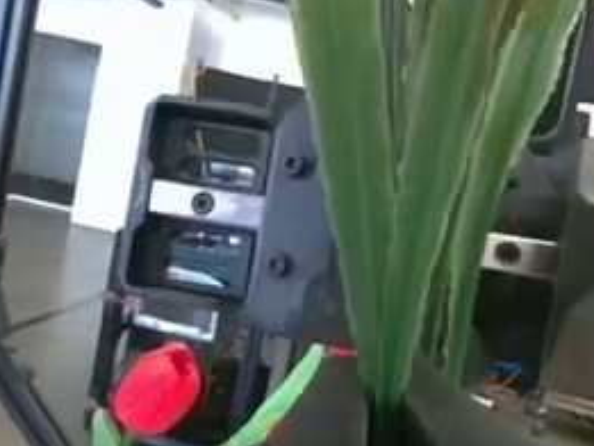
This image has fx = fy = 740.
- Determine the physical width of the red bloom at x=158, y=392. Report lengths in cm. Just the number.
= 3.0
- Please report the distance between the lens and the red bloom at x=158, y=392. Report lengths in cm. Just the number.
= 31.8
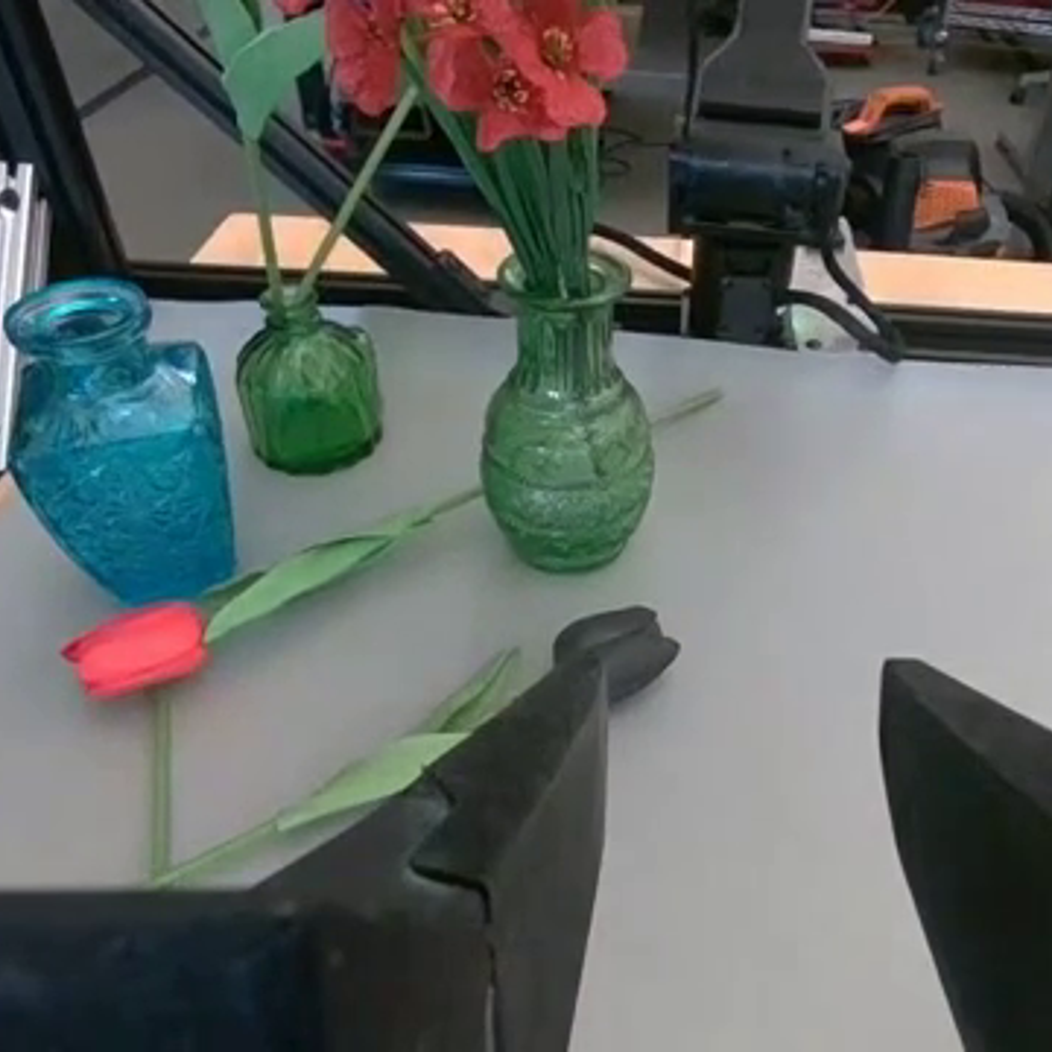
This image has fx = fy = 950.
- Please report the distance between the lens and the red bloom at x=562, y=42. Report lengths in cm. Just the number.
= 24.9
